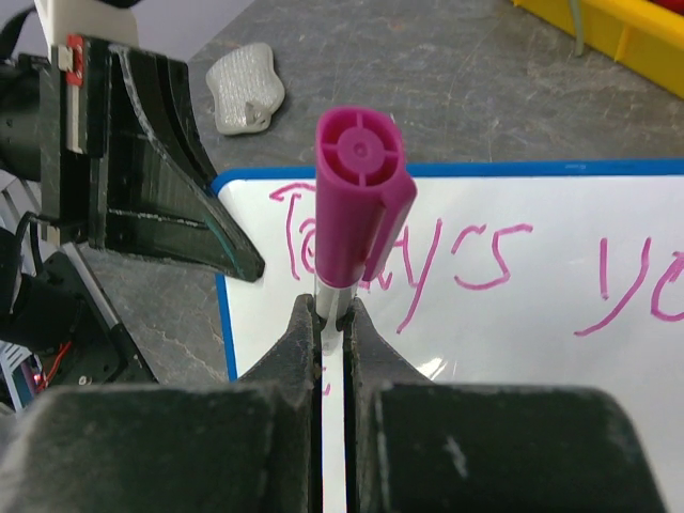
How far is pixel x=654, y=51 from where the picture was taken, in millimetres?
311
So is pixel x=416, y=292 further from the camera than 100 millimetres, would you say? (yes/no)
Yes
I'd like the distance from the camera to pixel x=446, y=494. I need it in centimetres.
3.3
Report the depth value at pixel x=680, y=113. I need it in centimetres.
31.8
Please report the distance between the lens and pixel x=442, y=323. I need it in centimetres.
19.2
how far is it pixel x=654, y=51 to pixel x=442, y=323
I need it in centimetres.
28.9
